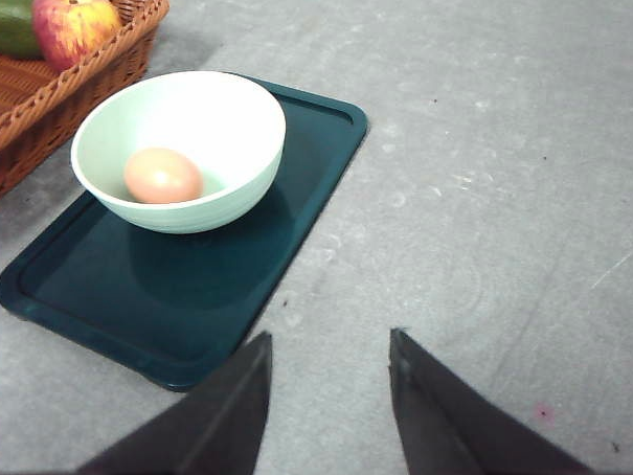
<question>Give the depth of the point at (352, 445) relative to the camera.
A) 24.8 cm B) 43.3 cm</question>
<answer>A</answer>
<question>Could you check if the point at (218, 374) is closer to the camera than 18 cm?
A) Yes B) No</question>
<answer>A</answer>
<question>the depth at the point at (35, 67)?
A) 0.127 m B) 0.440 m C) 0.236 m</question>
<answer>B</answer>
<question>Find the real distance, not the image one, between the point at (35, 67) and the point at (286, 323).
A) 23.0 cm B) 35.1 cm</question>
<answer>B</answer>
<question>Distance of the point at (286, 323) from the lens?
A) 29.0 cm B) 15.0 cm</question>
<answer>A</answer>
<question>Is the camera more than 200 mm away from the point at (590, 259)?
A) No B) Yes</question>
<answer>B</answer>
